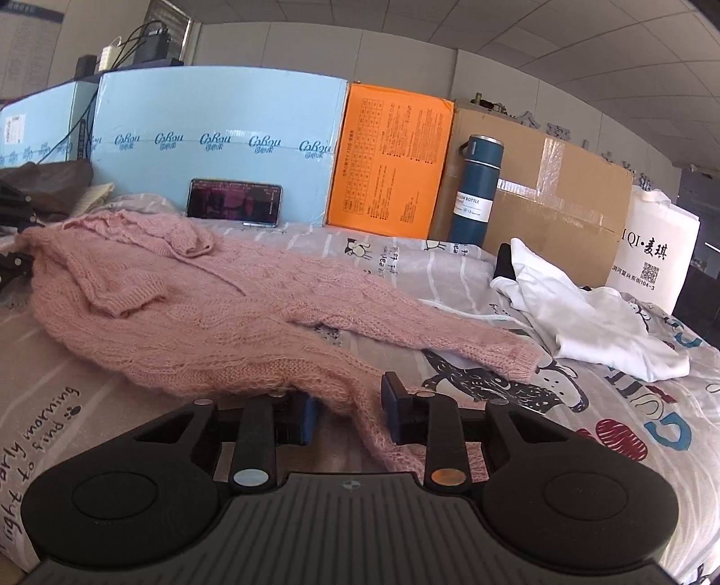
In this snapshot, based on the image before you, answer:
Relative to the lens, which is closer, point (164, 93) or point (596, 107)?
point (164, 93)

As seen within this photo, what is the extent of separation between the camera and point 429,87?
136.62 inches

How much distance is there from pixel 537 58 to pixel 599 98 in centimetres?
112.7

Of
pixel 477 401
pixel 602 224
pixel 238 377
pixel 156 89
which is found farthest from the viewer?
pixel 602 224

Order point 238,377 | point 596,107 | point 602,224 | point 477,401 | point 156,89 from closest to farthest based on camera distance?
point 238,377 < point 477,401 < point 156,89 < point 602,224 < point 596,107

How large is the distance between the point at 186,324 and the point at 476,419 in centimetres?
15.8

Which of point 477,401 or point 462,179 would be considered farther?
point 462,179

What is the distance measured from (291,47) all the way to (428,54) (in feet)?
5.59

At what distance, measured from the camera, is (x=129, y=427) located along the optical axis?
0.12 metres

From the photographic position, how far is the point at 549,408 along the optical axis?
18.7 cm

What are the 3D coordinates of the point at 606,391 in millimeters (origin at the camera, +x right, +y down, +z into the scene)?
(220, 78, 216)

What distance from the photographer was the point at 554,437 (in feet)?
0.21

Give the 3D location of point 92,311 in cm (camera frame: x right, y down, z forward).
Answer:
(-17.7, 0.8, 18.2)

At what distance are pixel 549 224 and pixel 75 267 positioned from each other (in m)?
0.72

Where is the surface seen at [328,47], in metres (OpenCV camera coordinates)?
(-0.243, -3.114, 3.296)

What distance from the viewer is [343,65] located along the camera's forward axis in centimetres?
339.3

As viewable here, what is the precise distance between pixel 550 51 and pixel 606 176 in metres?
3.44

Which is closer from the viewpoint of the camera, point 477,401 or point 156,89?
point 477,401

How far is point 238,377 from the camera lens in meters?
0.13

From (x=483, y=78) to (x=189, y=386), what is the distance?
4.62 m

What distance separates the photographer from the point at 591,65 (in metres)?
2.18

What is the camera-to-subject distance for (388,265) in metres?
0.41

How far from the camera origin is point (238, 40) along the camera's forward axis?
3.21m
